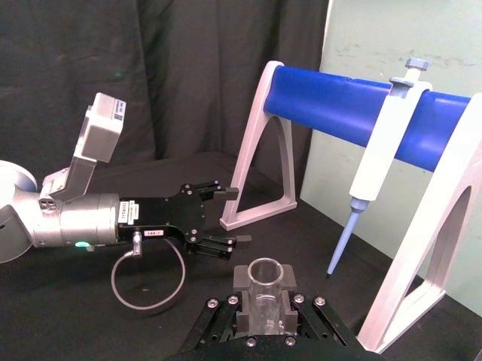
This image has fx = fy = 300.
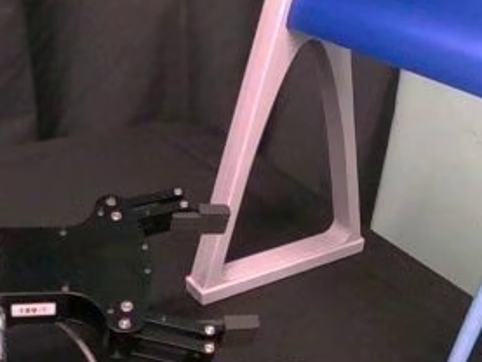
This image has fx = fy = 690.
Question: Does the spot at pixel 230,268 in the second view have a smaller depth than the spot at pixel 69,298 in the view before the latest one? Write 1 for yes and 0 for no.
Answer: 0

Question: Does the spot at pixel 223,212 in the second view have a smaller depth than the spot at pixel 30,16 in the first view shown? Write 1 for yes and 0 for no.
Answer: 1

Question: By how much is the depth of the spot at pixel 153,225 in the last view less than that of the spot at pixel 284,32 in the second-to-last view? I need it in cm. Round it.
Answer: 39 cm

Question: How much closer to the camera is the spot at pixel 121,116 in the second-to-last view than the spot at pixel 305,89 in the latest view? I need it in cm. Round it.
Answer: 67 cm

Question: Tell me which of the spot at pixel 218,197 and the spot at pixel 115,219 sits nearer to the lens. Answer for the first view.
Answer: the spot at pixel 115,219

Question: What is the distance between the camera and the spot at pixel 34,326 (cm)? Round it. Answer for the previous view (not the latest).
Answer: 34 cm

